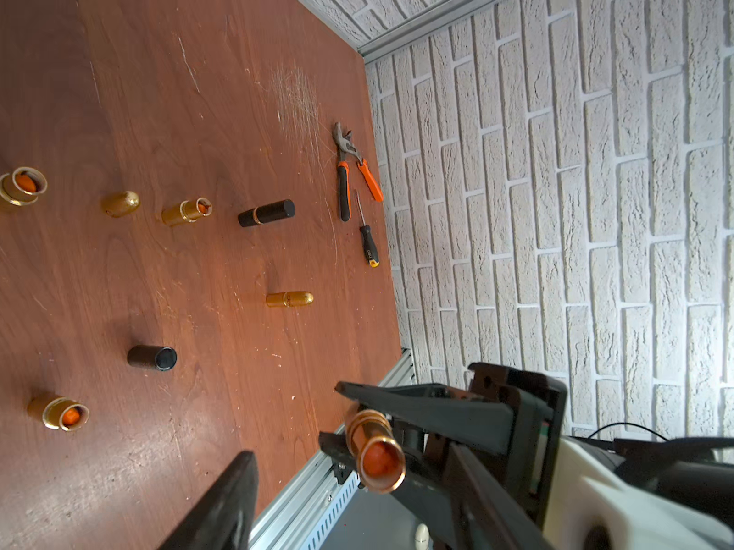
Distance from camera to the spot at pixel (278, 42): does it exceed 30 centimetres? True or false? True
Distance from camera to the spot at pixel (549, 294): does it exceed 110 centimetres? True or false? False
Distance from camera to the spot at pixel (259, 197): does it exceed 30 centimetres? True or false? True
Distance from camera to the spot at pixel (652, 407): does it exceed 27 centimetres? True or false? True
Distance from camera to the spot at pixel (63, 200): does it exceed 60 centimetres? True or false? False
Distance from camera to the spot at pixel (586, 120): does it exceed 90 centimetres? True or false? False
